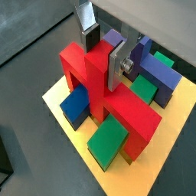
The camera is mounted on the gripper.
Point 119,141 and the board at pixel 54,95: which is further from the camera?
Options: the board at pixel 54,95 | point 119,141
the board at pixel 54,95
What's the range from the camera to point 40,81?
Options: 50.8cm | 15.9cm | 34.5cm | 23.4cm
34.5cm
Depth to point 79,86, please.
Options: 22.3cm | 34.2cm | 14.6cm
22.3cm
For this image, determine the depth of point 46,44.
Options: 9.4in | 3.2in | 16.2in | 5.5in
16.2in
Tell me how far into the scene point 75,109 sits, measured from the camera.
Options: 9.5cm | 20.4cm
20.4cm
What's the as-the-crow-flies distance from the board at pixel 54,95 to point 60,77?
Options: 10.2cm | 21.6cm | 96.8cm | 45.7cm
10.2cm
